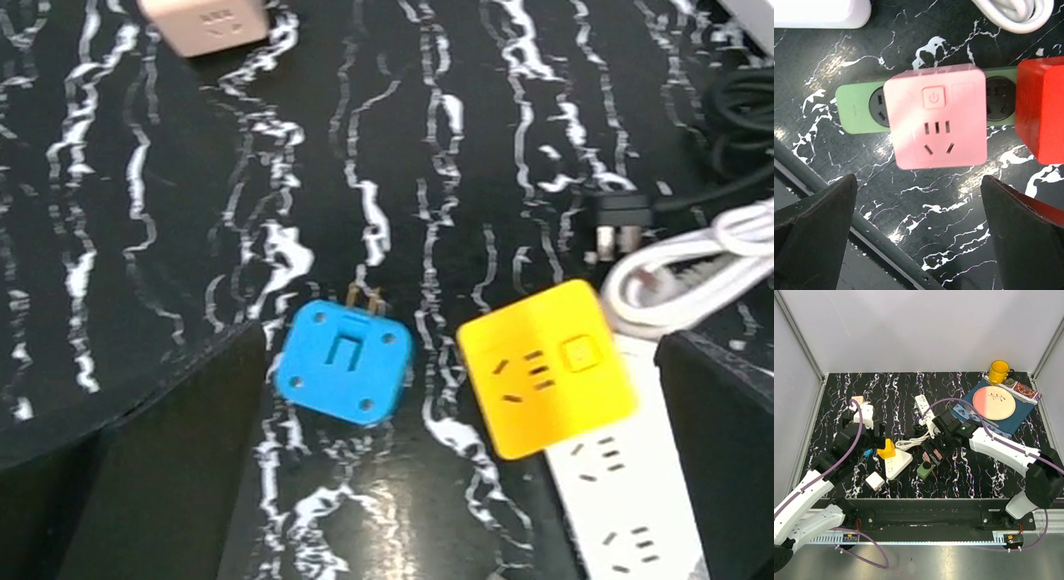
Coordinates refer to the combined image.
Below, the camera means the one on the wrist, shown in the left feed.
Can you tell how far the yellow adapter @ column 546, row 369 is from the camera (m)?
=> 0.272 m.
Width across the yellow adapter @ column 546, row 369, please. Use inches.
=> 2.4 in.
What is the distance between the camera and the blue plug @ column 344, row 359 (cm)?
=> 35.3 cm.
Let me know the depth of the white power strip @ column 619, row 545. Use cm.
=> 30.4 cm.
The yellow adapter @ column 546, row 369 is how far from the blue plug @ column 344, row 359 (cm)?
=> 12.7 cm.
